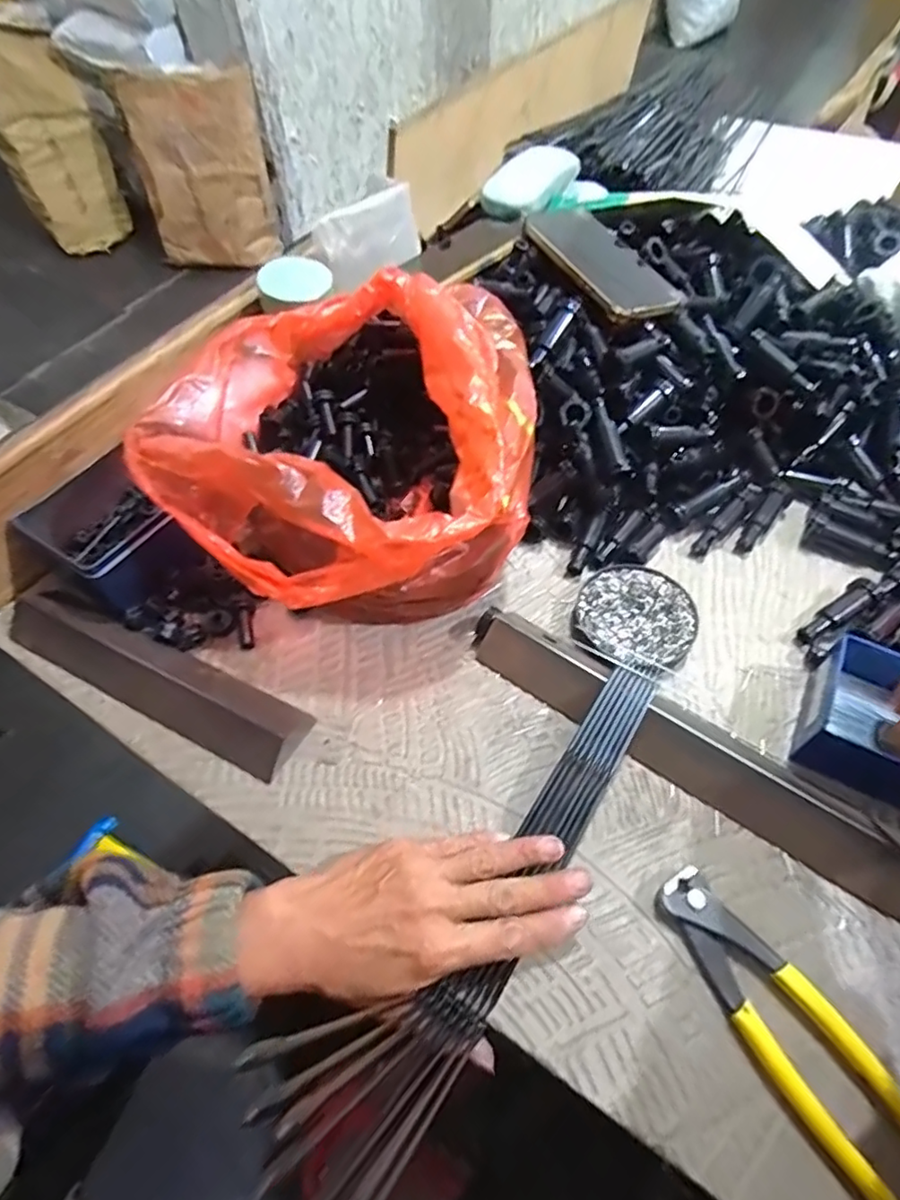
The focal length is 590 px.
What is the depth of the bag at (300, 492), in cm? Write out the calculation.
Opposite edges: (124, 440), (535, 440)
Real span: about 30.9 cm
Span in the image = 535 - 124 = 411 px
Distance = focal length * real span / span in the image = 590 * 30.9 / 411 = 44.4 cm
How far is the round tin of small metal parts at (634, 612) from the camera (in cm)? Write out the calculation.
Opposite edges: (570, 619), (699, 619)
Real span: about 9.2 cm
Span in the image = 699 - 570 = 129 px
Distance = focal length * real span / span in the image = 590 * 9.2 / 129 = 42.1 cm
